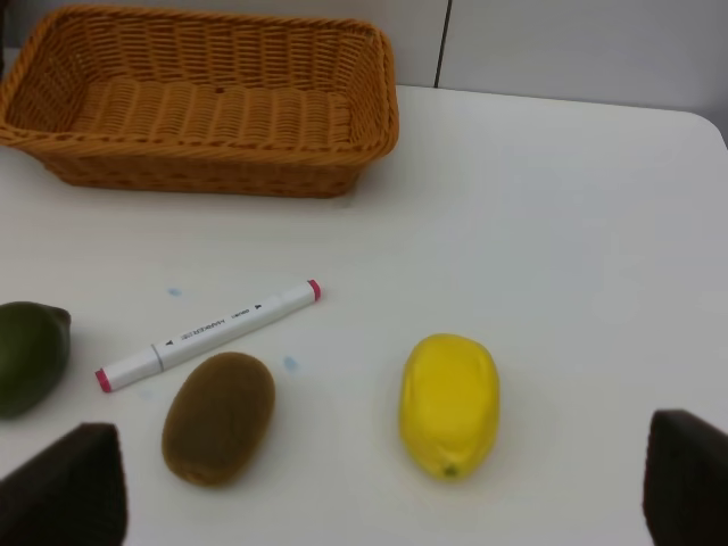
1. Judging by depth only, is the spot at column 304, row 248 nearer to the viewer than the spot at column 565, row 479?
No
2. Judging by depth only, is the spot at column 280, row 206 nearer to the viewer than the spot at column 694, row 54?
Yes
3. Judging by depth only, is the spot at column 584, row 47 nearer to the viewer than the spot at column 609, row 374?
No
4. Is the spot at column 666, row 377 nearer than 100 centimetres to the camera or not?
Yes
